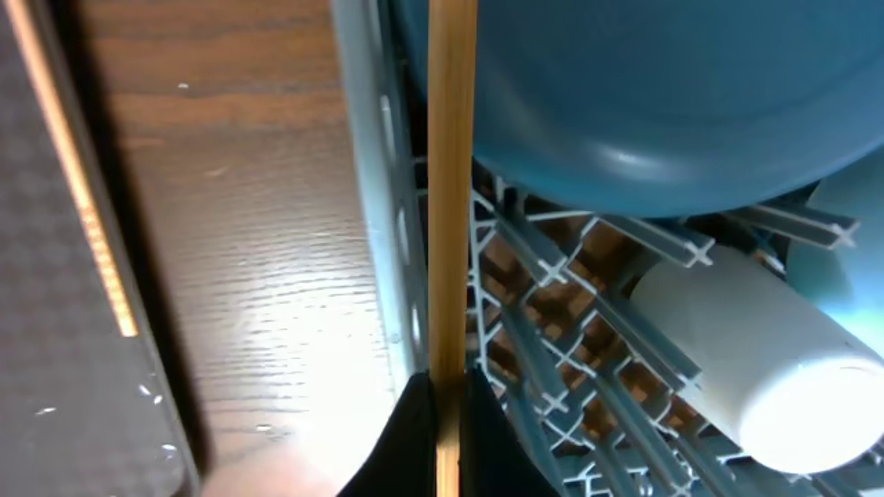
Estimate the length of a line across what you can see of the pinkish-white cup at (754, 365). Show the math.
Real size ≈ 6.3 cm
Opposite edges: (711, 422), (806, 300)
Size in pixels = √((806 − 711)² + (422 − 300)²) = 155 px
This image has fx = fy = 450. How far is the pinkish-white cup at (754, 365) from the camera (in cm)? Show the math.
Depth = focal length × real size ÷ size in pixels = 450 × 6.3 ÷ 155 = 18.3 cm
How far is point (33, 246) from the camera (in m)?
0.229
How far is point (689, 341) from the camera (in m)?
0.192
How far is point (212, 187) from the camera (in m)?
0.229
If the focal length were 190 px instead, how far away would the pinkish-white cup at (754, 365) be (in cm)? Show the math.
Depth = focal length × real size ÷ size in pixels = 190 × 6.3 ÷ 155 = 7.7 cm
